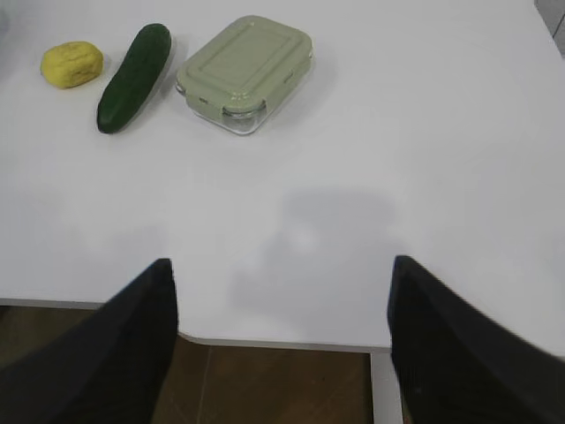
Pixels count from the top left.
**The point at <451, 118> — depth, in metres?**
The point at <451, 118> sits about 0.471 metres away.

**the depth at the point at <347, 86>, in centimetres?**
It's roughly 50.4 centimetres from the lens.

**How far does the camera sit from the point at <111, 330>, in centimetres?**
Maybe 8.2 centimetres.

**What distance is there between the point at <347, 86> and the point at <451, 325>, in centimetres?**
I get 44.9 centimetres.

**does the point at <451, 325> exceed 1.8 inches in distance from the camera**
yes

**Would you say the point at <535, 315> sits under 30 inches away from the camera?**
yes

